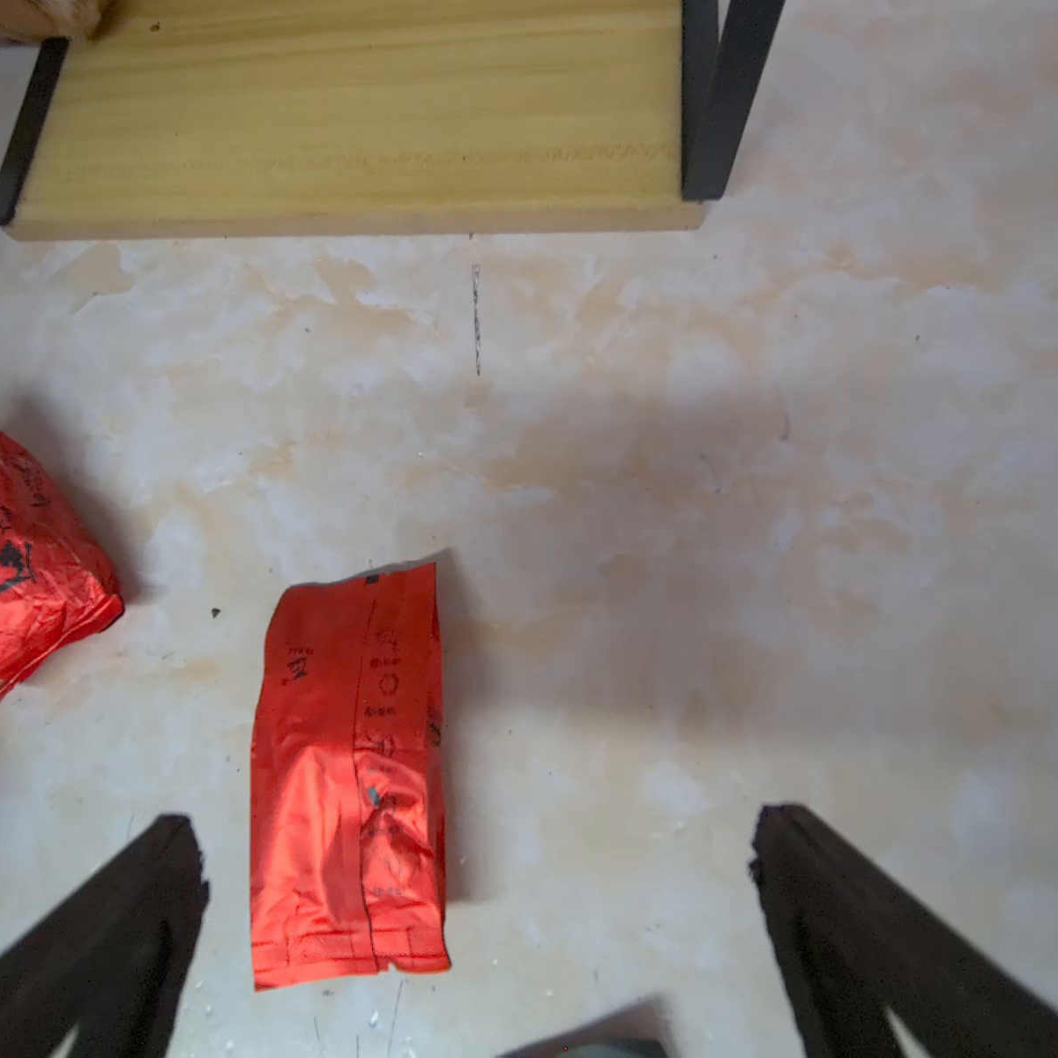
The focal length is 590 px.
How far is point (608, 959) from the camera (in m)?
0.165
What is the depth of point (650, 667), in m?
0.182
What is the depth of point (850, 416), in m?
0.192
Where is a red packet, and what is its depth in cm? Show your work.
Location: (348, 802)
Edges: (251, 779), (441, 774)
Size in pixels = √((441 − 251)² + (779 − 774)²) = 190 px
Real size ≈ 5.6 cm
Depth = focal length × real size / size in pixels = 590 × 5.6 / 190 = 17.4 cm
